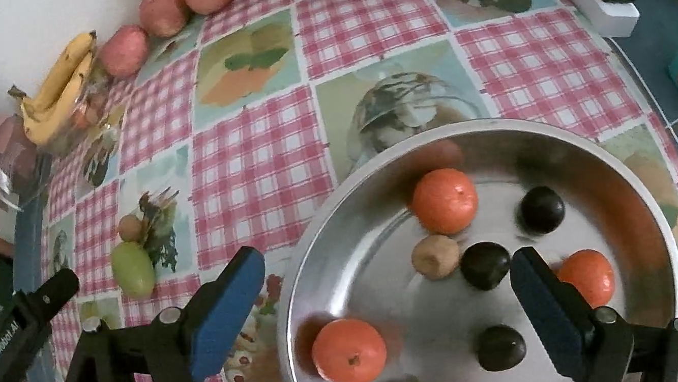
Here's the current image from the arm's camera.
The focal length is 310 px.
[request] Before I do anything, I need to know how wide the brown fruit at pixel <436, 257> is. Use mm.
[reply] 25mm
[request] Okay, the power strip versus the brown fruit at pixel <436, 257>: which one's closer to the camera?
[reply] The brown fruit
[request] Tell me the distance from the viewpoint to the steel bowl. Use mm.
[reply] 177mm
